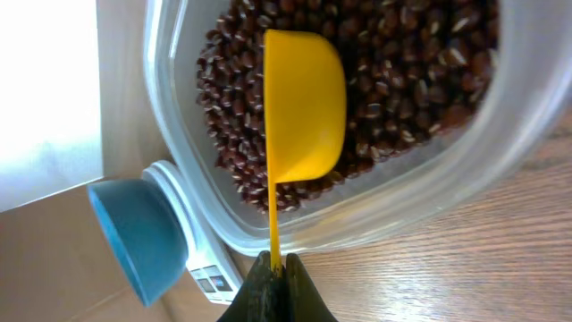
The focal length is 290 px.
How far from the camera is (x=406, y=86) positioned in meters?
0.092

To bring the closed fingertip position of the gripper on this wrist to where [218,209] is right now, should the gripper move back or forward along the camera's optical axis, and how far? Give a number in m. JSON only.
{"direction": "forward", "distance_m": 0.058}

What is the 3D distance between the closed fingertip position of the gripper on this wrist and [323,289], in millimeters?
158

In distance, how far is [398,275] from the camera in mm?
170

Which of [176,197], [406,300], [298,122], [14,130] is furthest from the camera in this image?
[14,130]

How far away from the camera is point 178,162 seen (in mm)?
161

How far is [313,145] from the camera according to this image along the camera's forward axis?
0.102m

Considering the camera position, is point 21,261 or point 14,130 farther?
point 21,261

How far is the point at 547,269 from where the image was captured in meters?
0.112

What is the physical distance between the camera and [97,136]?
2.654 ft

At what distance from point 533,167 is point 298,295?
0.329ft

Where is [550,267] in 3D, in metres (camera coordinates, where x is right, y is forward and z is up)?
(0.103, 0.111, -0.042)

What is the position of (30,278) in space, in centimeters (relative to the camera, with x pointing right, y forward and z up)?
(-80.0, 91.1, -37.4)

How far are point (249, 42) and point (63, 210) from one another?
118.9 cm

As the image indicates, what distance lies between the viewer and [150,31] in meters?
0.132

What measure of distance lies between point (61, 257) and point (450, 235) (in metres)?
1.201

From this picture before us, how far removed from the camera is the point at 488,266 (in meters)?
0.129

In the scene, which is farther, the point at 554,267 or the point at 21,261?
the point at 21,261

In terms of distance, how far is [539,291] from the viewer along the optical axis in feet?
0.384

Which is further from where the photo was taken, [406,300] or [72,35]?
[72,35]

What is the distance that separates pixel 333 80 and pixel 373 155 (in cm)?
3.2

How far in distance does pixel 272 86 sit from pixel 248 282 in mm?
58

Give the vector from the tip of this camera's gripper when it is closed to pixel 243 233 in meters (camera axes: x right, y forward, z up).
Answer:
(-0.019, 0.044, 0.000)

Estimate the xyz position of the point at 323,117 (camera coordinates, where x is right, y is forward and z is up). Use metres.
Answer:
(0.014, 0.101, 0.015)

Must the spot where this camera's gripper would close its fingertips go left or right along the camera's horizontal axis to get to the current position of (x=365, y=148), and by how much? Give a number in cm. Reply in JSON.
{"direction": "right", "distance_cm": 3.1}

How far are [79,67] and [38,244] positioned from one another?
0.741 m

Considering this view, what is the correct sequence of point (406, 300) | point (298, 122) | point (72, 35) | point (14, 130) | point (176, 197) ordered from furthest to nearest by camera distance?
point (14, 130) > point (72, 35) > point (176, 197) > point (406, 300) > point (298, 122)
